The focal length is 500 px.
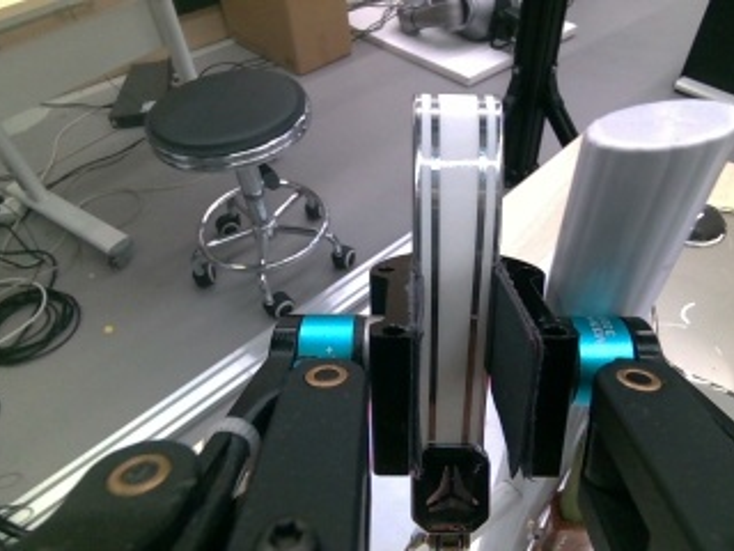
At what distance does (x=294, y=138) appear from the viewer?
995 millimetres

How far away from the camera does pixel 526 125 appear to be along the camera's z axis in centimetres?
131.2

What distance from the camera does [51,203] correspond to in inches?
56.34

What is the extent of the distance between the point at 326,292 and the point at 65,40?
0.99m

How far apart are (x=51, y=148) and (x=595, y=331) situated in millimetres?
2079

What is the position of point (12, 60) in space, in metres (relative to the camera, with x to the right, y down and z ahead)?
(-0.902, -0.549, 1.336)

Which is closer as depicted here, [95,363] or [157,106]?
[157,106]

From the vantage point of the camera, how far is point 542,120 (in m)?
1.32

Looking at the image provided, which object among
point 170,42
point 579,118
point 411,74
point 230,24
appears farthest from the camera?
point 230,24

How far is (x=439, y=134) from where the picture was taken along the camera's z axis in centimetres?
8.2

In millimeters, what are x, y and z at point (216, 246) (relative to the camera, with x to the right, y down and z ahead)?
(-389, -75, 1332)

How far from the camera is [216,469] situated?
0.201 feet

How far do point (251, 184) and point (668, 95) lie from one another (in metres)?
1.64

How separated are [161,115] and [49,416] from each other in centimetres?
65.7

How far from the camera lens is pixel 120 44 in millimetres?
1496

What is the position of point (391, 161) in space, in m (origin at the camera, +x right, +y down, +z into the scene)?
(0.081, -0.369, 1.619)

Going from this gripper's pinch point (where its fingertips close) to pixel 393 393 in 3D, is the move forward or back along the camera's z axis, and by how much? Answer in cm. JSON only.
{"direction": "back", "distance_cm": 3.3}

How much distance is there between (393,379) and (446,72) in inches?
83.31

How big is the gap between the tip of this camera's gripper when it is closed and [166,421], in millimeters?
1055

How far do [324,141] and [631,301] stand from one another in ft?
5.63

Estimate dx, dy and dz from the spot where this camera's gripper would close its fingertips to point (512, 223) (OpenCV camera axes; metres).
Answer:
(0.120, -0.056, 0.349)

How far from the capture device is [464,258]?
0.08 meters

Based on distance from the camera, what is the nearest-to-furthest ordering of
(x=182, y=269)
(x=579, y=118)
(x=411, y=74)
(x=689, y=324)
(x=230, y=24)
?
(x=689, y=324) < (x=182, y=269) < (x=579, y=118) < (x=411, y=74) < (x=230, y=24)

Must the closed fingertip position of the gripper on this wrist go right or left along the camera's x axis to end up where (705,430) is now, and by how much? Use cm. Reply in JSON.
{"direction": "right", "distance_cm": 2.2}

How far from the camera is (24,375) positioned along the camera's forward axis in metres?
1.15

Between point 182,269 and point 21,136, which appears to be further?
point 21,136

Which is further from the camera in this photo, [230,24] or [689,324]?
[230,24]
